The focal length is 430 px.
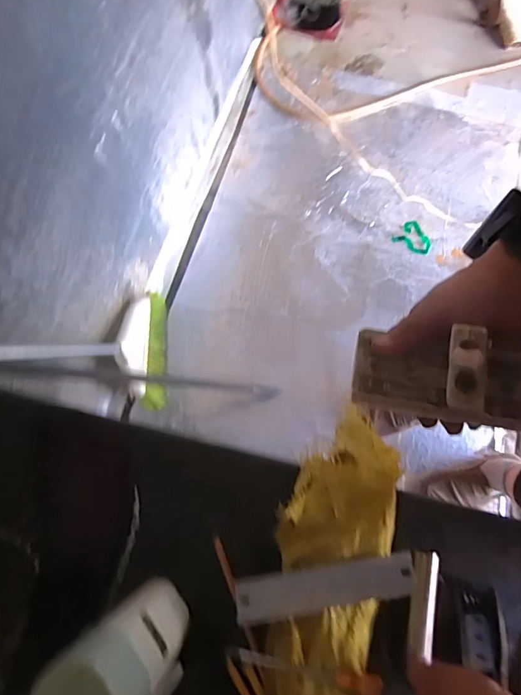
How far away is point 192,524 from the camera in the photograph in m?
0.50

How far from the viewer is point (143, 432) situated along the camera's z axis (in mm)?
522

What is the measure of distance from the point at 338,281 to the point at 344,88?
2.249 feet

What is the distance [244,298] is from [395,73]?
2.999 ft

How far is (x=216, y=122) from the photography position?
1.27 meters

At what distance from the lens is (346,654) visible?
1.371ft

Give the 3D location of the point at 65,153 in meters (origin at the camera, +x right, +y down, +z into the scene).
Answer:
(-0.317, -0.324, 0.725)

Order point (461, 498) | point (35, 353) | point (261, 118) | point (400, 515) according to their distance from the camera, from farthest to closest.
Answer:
point (261, 118) → point (461, 498) → point (35, 353) → point (400, 515)

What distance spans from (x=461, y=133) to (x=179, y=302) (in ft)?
3.29

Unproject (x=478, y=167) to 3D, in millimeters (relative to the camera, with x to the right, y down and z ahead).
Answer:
(670, -555, 1210)

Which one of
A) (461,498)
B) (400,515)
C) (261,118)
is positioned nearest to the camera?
(400,515)

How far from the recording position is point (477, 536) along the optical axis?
0.47 meters

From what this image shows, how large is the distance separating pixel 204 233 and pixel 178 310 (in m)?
0.25

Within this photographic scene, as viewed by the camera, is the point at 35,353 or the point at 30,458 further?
the point at 35,353

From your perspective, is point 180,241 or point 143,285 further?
point 180,241

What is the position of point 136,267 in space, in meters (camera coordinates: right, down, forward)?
(-0.289, -0.197, 1.058)

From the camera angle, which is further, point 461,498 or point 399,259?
point 399,259

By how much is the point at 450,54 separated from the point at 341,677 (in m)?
1.62

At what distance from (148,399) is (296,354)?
37.1 centimetres

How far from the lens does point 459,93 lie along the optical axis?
1256 millimetres

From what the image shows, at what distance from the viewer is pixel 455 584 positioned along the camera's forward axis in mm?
459

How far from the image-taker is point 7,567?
483mm

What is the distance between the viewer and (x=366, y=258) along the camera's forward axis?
1173 mm
